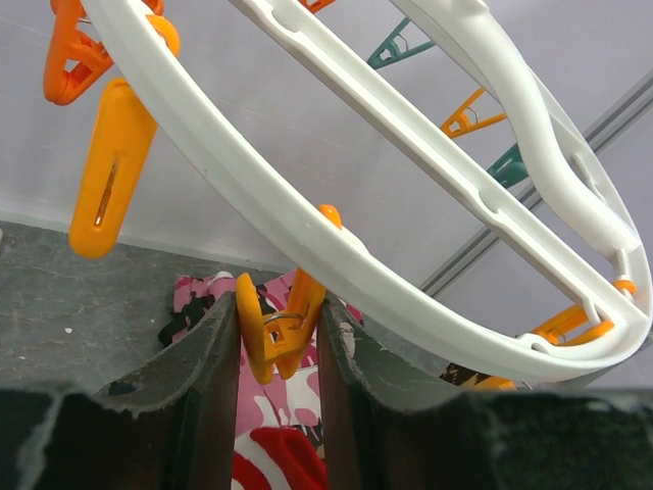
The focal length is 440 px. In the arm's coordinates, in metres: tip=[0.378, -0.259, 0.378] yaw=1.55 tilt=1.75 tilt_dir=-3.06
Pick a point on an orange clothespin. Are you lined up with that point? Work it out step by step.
Orange clothespin: pixel (277, 334)
Going straight down, the gripper lands: below the image
Offset right in the image ≈ -0.004 m
Offset up in the image ≈ -0.020 m (measured in the arm's xy plane; from this camera angle, the point appears above the landing spot)
Image right, in the arm's axes = (cos(yaw), sin(yaw)) = (cos(1.55), sin(1.55)) = (0.021, 1.000)
Image up, in the arm's axes = (-sin(yaw), cos(yaw)) = (-1.000, 0.021)
Move = offset right × image right + offset up × image up = -0.004 × (0.021, 1.000) + (-0.020) × (-1.000, 0.021) = (0.020, -0.004) m
Goal = tip + move = (0.378, -0.259) + (0.020, -0.004) = (0.398, -0.263) m
Distance to move = √(0.020² + (-0.004)²) = 0.02040 m
Lined up (within 0.02 m)? 0.02040 ≥ 0.02, so no
